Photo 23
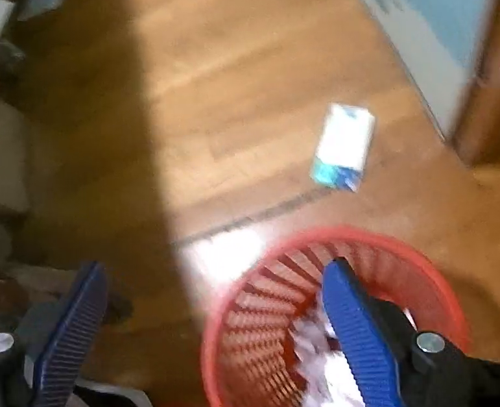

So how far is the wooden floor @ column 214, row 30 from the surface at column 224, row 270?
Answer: About 20.6in apart.
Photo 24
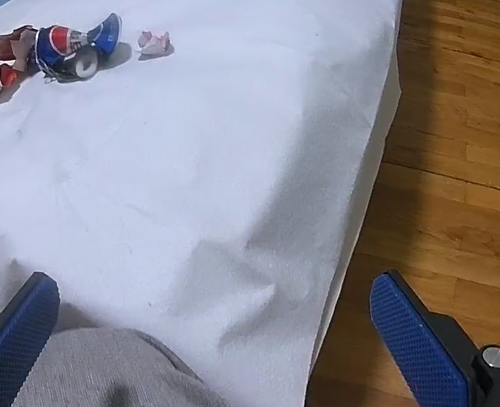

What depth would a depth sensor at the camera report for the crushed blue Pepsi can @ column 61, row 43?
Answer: Approximately 14.1in.
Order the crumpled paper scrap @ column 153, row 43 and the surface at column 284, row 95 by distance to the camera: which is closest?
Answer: The surface at column 284, row 95, it seems.
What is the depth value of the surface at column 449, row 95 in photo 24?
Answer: Maybe 40.8in.
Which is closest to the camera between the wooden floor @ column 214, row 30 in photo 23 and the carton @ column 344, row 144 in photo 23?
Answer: That's the carton.
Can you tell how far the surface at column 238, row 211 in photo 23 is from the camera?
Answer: Roughly 29.0in from the viewpoint.
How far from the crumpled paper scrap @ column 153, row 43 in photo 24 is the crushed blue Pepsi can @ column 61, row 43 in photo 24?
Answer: It's about 3.9in.
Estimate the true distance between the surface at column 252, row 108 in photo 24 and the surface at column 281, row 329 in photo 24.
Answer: Around 6.4in.
